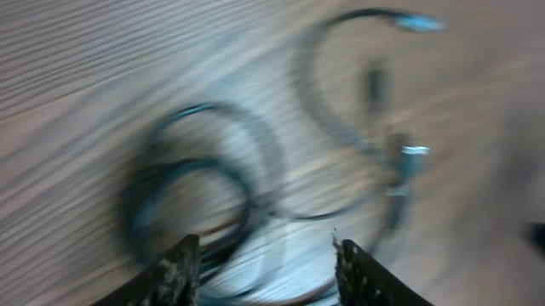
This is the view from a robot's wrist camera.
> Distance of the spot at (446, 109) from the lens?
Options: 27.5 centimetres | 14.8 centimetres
27.5 centimetres
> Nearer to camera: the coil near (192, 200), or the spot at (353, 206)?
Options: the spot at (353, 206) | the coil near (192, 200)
the coil near (192, 200)
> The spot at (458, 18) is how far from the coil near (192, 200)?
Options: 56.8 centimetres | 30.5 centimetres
30.5 centimetres
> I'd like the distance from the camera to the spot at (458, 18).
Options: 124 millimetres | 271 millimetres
271 millimetres
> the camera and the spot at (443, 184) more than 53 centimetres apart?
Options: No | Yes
No
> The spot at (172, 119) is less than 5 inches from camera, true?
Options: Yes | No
No
